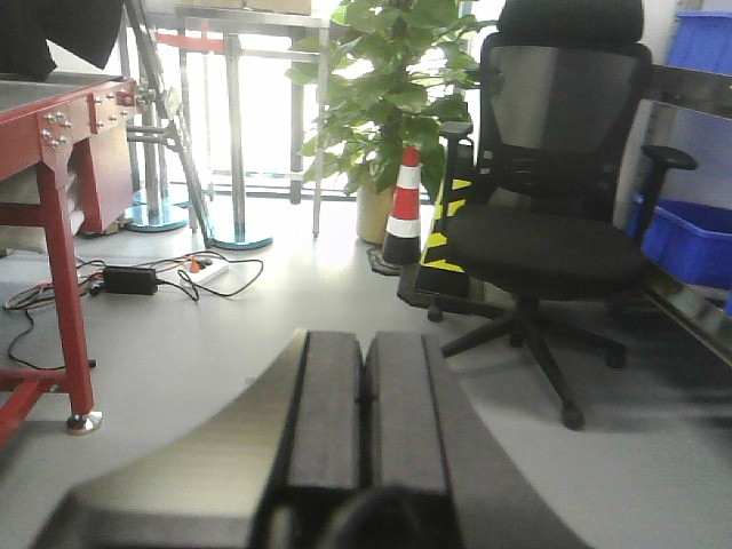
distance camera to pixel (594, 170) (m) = 1.7
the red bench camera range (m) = 1.1
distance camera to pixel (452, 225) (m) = 1.5
